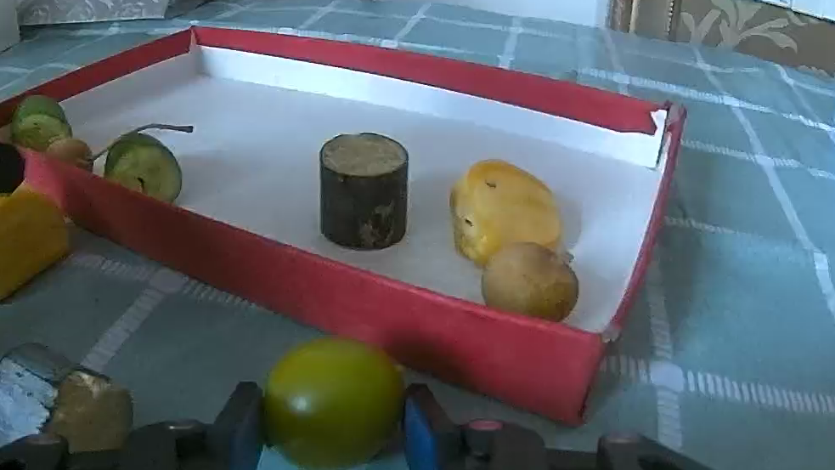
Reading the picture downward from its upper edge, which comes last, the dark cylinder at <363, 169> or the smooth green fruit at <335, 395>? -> The smooth green fruit
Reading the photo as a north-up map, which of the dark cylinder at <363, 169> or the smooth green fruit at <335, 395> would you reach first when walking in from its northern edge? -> The dark cylinder
